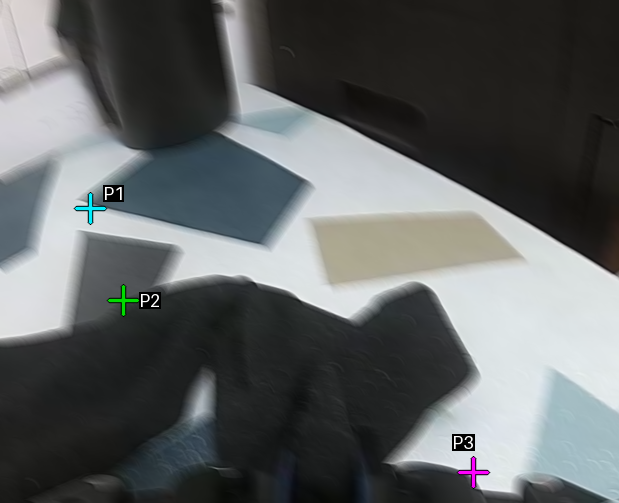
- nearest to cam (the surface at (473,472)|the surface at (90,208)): the surface at (473,472)
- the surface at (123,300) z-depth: 230 mm
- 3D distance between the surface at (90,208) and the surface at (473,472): 237 mm
